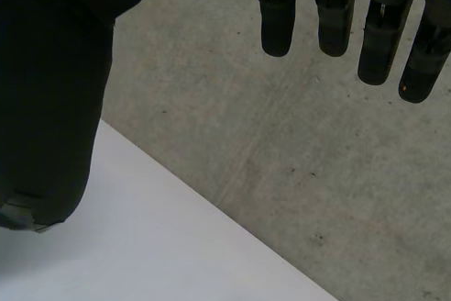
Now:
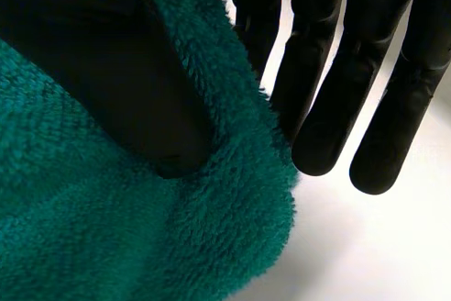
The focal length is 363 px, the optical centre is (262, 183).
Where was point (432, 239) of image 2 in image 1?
out of view
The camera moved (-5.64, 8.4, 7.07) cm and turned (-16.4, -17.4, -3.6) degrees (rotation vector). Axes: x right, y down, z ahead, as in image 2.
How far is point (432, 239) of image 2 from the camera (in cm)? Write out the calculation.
Match in image 1: out of view, so can't triangulate
Depth ~ 28.7 cm
